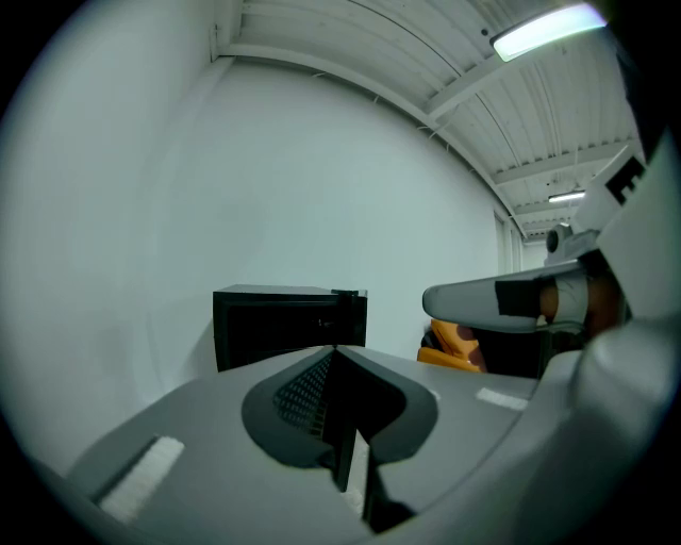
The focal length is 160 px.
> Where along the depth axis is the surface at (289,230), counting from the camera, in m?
0.782 m, roughly.
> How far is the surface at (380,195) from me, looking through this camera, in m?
Maybe 1.021 m.
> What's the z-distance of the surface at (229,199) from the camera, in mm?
654 mm, roughly.
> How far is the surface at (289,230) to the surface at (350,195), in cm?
43.5 cm
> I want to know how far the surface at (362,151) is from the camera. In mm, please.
Roughly 974 mm from the viewpoint.
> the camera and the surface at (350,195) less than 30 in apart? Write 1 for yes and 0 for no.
0
